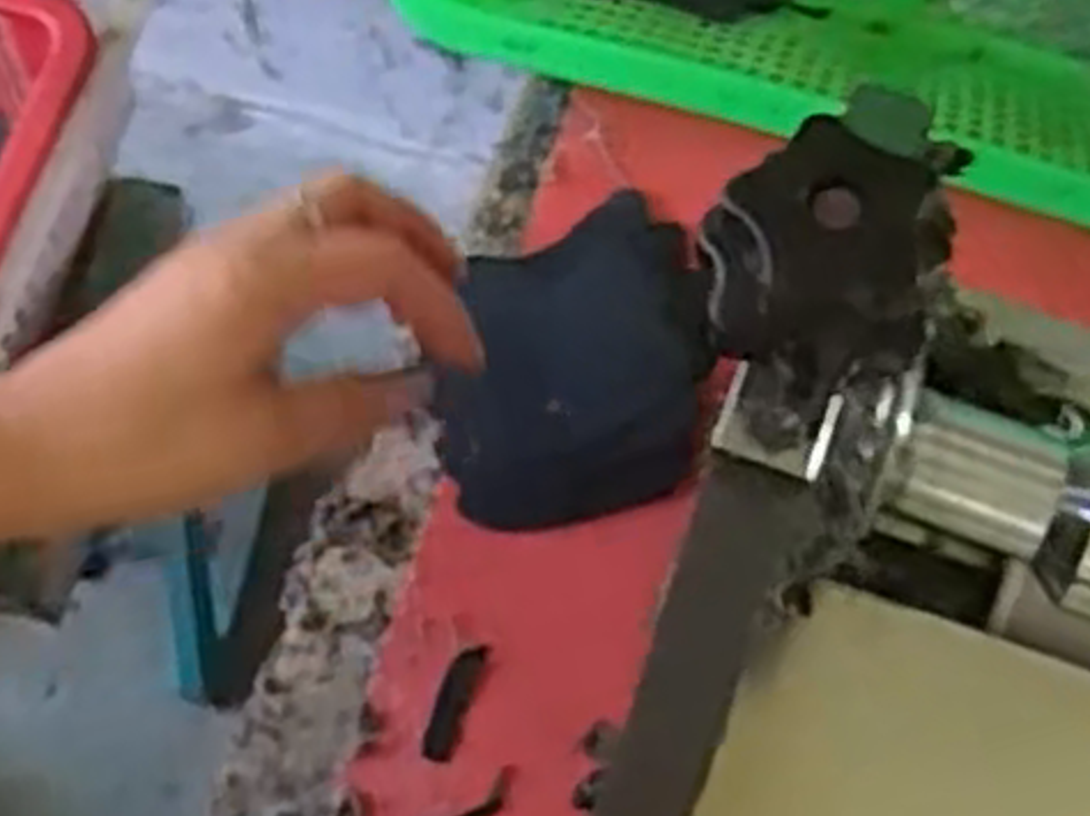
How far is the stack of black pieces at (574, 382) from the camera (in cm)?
61.9
